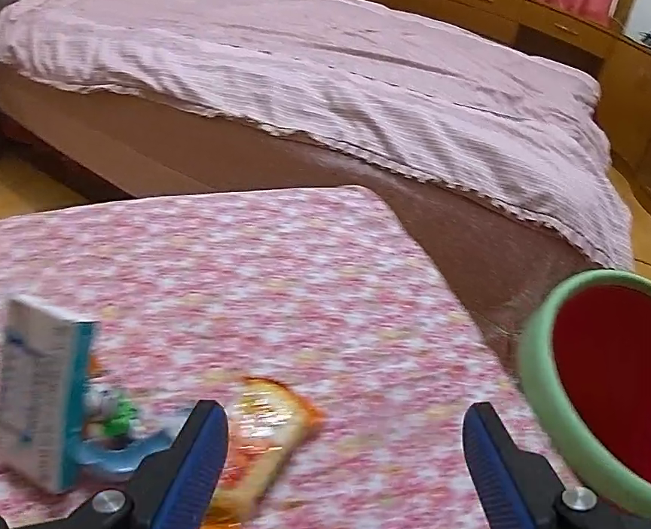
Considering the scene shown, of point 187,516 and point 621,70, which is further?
point 621,70

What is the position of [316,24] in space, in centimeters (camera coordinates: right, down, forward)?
(-3.9, -84.4, 147.5)

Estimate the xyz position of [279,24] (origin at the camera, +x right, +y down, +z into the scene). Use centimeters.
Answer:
(-16.0, -80.4, 140.0)

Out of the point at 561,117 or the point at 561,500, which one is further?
the point at 561,117

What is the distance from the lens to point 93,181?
1222mm

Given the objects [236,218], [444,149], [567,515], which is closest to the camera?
[567,515]

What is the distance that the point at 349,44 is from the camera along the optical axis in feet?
4.194

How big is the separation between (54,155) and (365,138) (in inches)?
41.80

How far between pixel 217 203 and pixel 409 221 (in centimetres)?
43.5

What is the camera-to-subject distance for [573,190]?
68.8 cm

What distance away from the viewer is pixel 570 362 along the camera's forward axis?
42.8cm

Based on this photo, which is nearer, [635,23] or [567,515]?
[567,515]

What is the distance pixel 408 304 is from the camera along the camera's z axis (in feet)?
1.117

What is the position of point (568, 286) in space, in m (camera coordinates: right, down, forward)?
(0.204, 0.017, 0.352)

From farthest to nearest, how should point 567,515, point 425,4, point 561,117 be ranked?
point 425,4
point 561,117
point 567,515

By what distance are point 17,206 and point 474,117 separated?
1.338 metres

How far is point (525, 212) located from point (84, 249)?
2.062 ft

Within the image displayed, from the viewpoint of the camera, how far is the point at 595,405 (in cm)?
45.3

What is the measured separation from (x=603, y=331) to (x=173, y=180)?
0.909 metres

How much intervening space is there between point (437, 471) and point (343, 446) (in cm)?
5.5

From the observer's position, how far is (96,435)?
20.3 cm

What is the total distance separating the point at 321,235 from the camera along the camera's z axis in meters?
0.396

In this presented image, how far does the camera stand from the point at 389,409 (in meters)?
0.266
